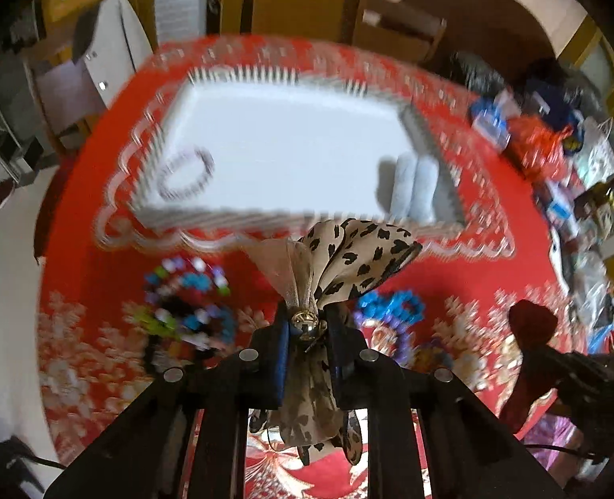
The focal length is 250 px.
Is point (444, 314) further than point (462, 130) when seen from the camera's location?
No

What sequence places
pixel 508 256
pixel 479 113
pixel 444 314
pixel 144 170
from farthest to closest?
1. pixel 479 113
2. pixel 508 256
3. pixel 444 314
4. pixel 144 170

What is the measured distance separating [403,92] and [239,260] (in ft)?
1.47

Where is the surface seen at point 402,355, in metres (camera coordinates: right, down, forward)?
(0.087, 0.096, 0.197)

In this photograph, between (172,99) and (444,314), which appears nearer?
(444,314)

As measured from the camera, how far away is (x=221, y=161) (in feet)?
0.76

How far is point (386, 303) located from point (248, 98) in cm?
29.9

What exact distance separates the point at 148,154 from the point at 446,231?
303 mm

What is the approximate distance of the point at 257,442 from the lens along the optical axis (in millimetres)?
148

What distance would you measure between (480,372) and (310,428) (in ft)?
0.78

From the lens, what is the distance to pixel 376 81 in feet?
1.25

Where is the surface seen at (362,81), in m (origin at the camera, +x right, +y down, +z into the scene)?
(0.102, -0.307, 0.367)

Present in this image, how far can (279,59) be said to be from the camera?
1.139 feet

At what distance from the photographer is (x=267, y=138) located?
10.08 inches

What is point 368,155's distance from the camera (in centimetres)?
27.9

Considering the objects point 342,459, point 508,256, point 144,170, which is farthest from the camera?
point 508,256

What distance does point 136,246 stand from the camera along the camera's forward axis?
0.605 ft

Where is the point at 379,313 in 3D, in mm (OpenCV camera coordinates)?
(62, 55, 201)

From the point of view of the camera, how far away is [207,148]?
23.5 cm

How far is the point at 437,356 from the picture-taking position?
0.20 m

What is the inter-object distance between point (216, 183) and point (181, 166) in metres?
0.05

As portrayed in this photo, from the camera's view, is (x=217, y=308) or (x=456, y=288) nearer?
(x=217, y=308)

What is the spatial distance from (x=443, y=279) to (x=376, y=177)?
0.14m
